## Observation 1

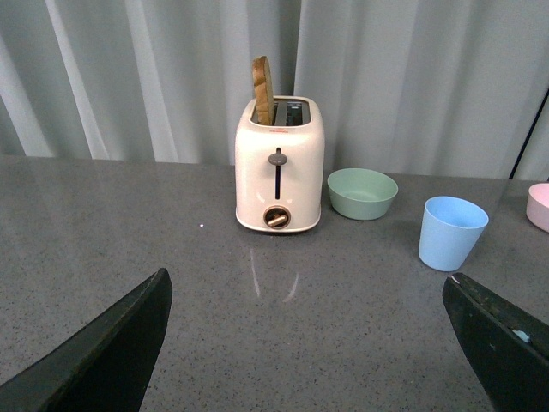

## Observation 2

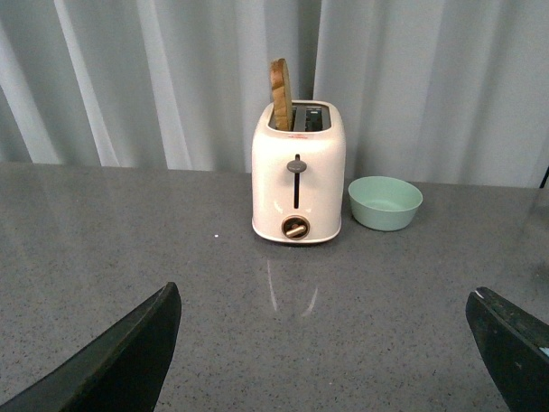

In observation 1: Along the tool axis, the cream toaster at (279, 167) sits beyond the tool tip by 34.7cm.
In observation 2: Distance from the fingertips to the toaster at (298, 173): 36.4cm.
